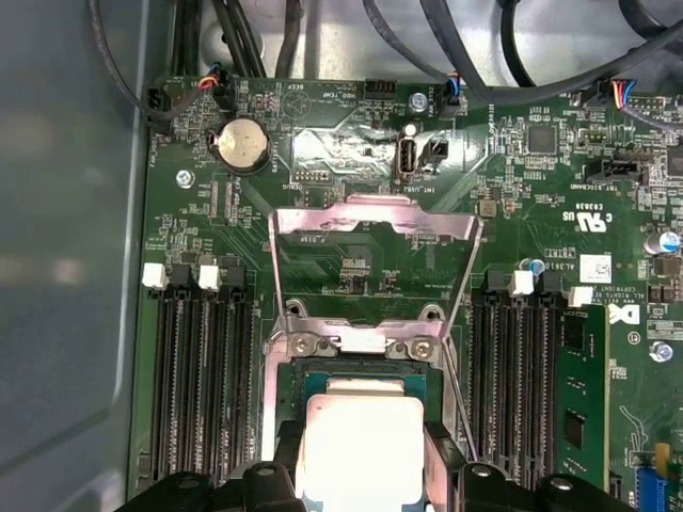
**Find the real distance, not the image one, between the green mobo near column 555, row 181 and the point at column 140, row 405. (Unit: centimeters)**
19.0 centimeters

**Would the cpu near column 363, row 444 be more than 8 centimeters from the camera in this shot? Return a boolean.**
True

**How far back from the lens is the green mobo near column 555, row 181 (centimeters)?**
17.3 centimeters

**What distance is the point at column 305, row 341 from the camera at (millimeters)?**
164 millimeters

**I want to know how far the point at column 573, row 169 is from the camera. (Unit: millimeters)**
174 millimeters

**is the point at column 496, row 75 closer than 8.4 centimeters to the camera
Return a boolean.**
False

